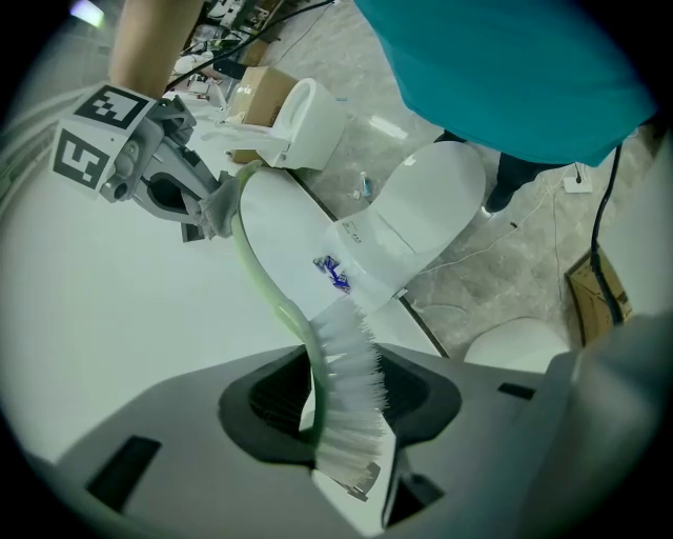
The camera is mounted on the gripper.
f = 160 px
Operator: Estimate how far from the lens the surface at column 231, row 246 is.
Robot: 64.0 centimetres
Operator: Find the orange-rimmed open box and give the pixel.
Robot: I don't see any orange-rimmed open box in this image.
